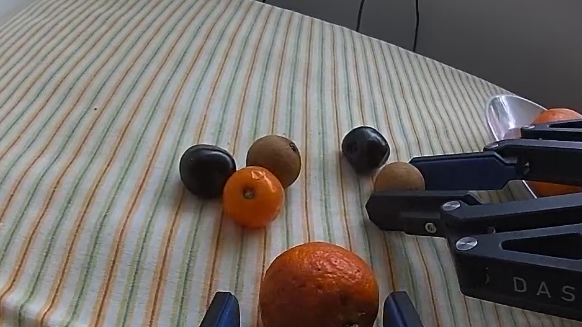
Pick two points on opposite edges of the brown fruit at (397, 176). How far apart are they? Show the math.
Physical size ≈ 2.3 cm
Edges: (375, 176), (422, 176)
Size in the image = 422 - 375 = 47 px
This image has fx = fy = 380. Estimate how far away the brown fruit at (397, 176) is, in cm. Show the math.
Distance = focal length × physical size / size in the image = 380 × 2.3 / 47 = 18.6 cm
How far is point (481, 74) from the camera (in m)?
0.53
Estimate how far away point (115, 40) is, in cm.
21.9
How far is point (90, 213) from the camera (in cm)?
13.6
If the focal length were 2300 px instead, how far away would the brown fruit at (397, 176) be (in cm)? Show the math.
Distance = focal length × physical size / size in the image = 2300 × 2.3 / 47 = 112.6 cm
